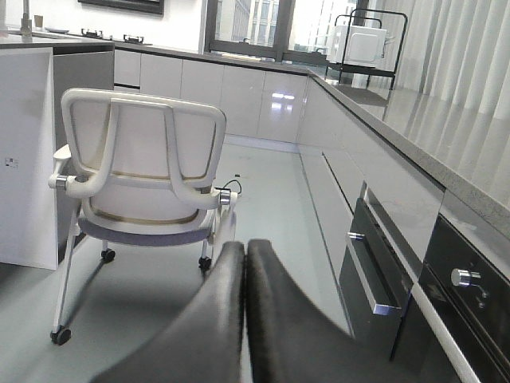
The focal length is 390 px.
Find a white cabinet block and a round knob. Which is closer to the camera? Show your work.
White cabinet block: at (162, 72), depth ≈ 381.1 cm
Round knob: at (463, 278), depth ≈ 70.7 cm
Compare the depths: 70.7 < 381.1
Answer: round knob
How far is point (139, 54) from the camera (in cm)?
376.7
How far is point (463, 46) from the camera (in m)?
2.186
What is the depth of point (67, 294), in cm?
153.7
